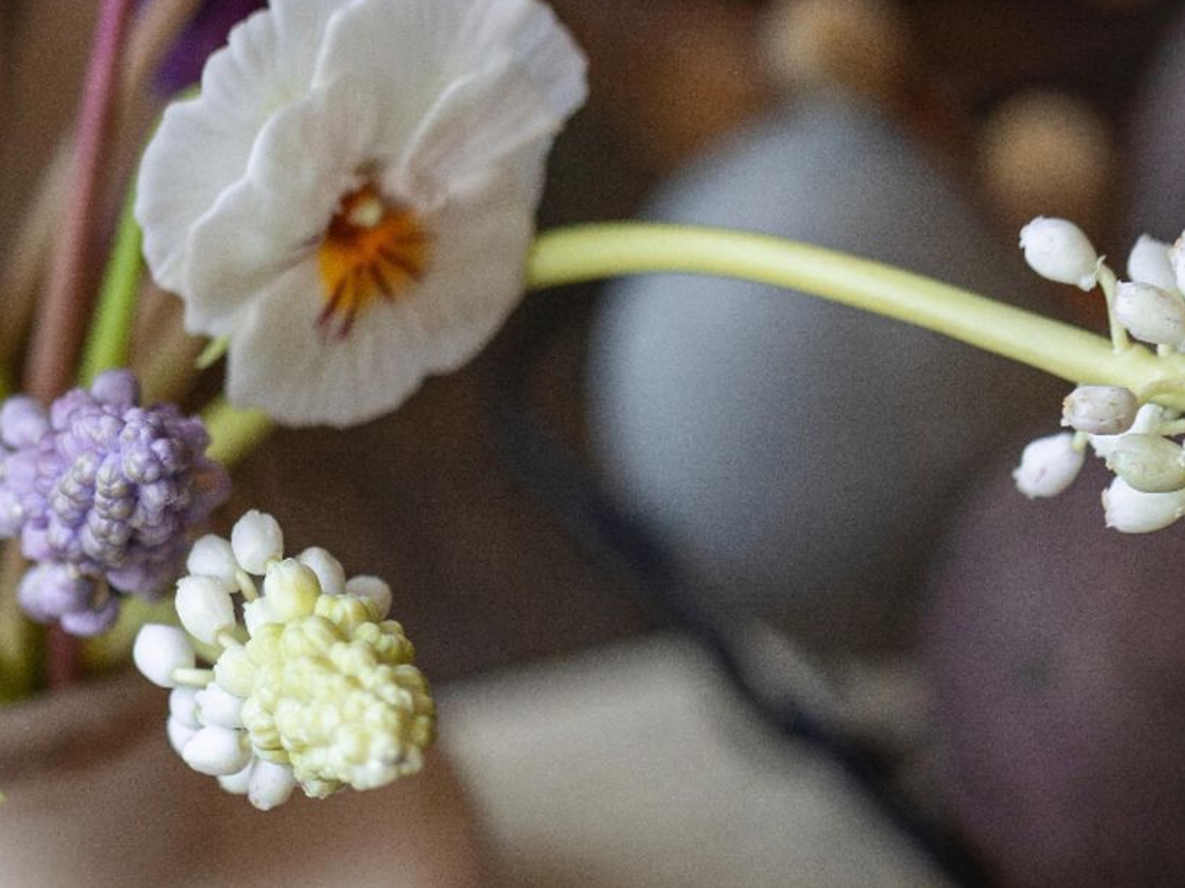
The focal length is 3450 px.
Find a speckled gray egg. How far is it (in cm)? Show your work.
Pixel: (806, 381)
Opposite edges: (780, 624), (832, 99)
Size in pixels = √((832 − 780)² + (624 − 99)²) = 528 px
Real size ≈ 5.8 cm
Distance = focal length × real size / size in pixels = 3450 × 5.8 / 528 = 37.9 cm
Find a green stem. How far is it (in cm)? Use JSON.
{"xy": [858, 289], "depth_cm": 22.8}
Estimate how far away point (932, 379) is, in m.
0.372
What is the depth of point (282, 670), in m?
0.209
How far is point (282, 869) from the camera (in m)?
0.285
